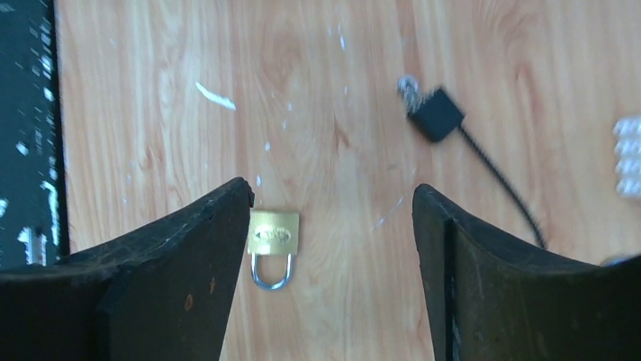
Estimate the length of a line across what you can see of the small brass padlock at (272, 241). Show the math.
True size ≈ 5.9 cm
Opposite edges: (270, 290), (274, 211)
Size in the image = √((274 − 270)² + (290 − 211)²) = 79 px
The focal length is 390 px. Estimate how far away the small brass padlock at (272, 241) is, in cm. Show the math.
Distance = focal length × true size ÷ size in the image = 390 × 5.9 ÷ 79 = 29.1 cm
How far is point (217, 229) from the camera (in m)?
0.112
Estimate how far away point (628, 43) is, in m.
0.332
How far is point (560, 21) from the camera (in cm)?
32.6
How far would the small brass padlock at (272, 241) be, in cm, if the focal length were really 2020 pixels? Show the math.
Distance = focal length × true size ÷ size in the image = 2020 × 5.9 ÷ 79 = 150.9 cm
